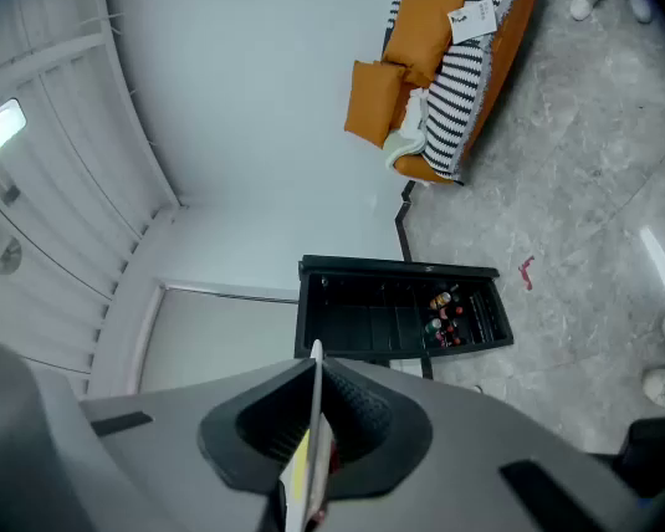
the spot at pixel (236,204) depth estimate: 1.9 metres
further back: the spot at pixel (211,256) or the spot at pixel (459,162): the spot at pixel (211,256)
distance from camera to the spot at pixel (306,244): 1.7 metres
